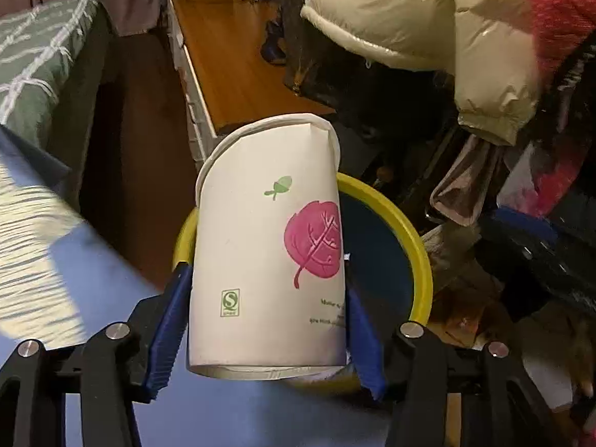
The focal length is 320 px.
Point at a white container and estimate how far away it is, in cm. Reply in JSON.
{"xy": [266, 315], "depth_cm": 8.1}
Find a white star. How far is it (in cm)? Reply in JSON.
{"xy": [0, 264], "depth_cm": 17.7}
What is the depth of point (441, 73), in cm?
35.6
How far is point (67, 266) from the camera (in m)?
0.189
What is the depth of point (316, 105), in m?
0.673
